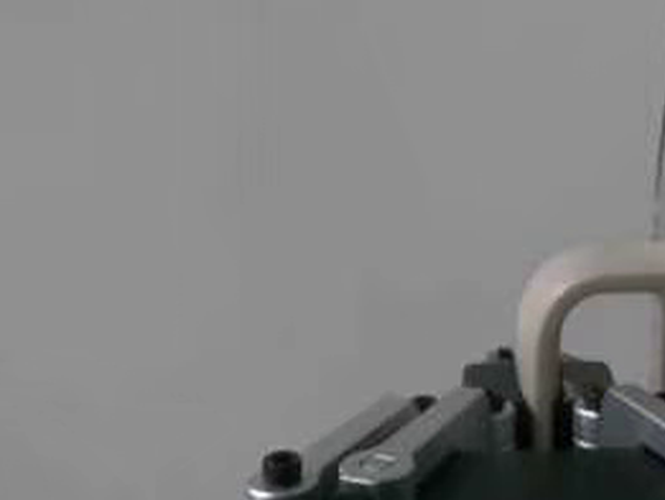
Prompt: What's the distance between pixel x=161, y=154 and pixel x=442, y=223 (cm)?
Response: 16.8 cm

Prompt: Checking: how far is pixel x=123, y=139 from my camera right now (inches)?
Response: That's 20.3 in.

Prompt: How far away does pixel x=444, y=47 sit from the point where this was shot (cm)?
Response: 47.3 cm.

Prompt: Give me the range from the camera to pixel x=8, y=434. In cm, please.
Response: About 55.6 cm.

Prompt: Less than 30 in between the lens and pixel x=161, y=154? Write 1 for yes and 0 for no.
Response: 1

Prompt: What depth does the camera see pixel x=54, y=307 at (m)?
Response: The depth is 0.538 m.

